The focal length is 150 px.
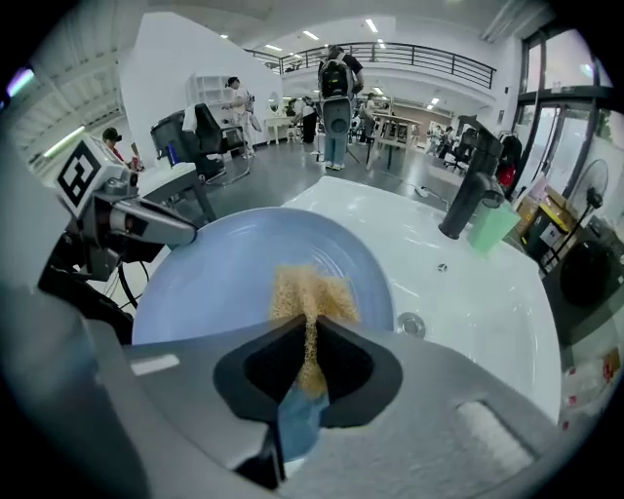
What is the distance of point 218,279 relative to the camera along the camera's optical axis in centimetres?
15.9

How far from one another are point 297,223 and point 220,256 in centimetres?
10.8

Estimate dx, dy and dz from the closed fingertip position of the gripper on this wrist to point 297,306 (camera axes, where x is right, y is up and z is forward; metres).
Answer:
(-0.004, 0.005, 0.001)

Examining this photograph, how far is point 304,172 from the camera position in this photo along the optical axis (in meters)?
1.794

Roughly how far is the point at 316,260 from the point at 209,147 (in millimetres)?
1991

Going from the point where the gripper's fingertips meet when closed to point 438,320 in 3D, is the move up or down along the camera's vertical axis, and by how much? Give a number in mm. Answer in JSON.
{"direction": "down", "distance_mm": 34}

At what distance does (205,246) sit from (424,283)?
11.43 inches

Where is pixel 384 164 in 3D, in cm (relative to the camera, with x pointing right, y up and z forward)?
(111.1, 122.6, 198.6)

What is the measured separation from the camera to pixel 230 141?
53.49 inches

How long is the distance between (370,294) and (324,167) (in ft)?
6.837

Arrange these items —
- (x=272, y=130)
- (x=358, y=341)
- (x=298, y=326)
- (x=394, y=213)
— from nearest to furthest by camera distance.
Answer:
1. (x=358, y=341)
2. (x=298, y=326)
3. (x=394, y=213)
4. (x=272, y=130)

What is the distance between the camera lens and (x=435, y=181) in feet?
5.381

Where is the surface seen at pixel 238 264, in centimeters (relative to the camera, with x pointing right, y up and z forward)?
(-9.2, -2.6, 17.1)

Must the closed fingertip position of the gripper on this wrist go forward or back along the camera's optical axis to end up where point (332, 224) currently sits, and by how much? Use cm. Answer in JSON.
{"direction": "forward", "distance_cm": 5.9}

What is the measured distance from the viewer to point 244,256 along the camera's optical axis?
6.90 inches

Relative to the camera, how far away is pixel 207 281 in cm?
15.5

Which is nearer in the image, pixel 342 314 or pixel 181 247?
pixel 342 314

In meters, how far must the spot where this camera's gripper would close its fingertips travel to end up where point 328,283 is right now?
0.030

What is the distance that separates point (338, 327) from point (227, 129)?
2.034 meters

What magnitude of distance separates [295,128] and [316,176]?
9.369ft

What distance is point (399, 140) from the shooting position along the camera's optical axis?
1562 millimetres

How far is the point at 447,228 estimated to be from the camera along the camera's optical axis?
8.05 inches

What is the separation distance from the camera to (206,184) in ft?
5.629

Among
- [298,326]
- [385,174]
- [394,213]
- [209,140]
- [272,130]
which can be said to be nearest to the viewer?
[298,326]

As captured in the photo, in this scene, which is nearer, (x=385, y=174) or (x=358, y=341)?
(x=358, y=341)

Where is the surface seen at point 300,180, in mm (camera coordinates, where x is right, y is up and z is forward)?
(-134, 713, 1595)

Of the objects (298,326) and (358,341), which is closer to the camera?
(358,341)
